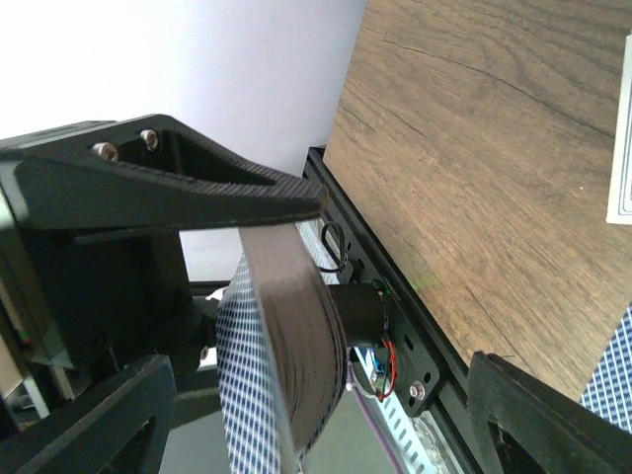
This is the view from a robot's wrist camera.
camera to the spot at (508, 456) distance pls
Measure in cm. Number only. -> 7.9
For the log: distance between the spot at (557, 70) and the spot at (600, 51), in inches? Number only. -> 1.0
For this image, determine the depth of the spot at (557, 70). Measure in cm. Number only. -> 23.1
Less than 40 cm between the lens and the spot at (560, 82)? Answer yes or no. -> Yes.
